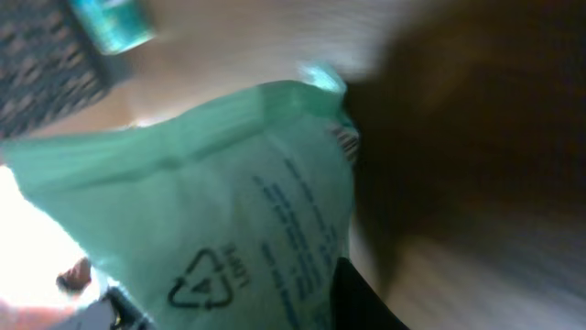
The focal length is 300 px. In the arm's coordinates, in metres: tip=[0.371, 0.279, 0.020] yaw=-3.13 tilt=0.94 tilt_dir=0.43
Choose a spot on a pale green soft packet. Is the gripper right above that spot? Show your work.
Pale green soft packet: pixel (200, 201)
Where the gripper would land: (354, 224)
Offset right in the image ≈ -0.008 m
Offset up in the image ≈ 0.042 m
Image right, in the arm's axes = (cos(yaw), sin(yaw)) = (cos(-3.13), sin(-3.13)) = (-1.000, -0.012)
Image up, in the arm's axes = (-sin(yaw), cos(yaw)) = (0.012, -1.000)
Move = offset right · image right + offset up · image up = -0.008 · (-1.000, -0.012) + 0.042 · (0.012, -1.000) = (0.009, -0.042) m
Target = tip + move = (0.371, 0.279) + (0.009, -0.042) = (0.380, 0.237) m
Length of the move = √(0.009² + (-0.042)²) = 0.043 m
Lined up (within 0.02 m)? 0.043 ≥ 0.02, so no
